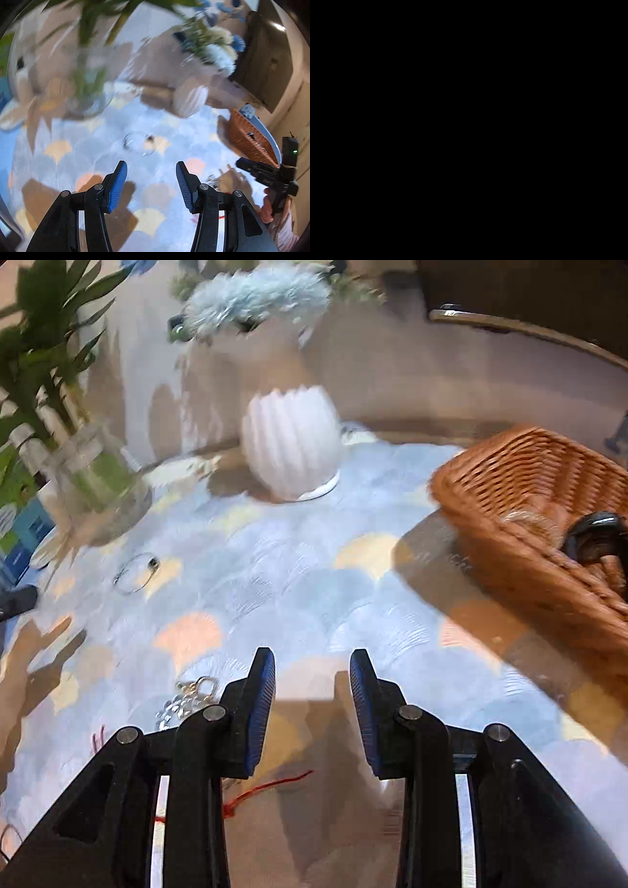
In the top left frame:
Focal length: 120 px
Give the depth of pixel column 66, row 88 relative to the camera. 24.4 centimeters
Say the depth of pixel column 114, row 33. 14.9 centimeters
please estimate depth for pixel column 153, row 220 13.8 centimeters
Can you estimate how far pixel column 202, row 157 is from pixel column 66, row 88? 38.7 centimeters
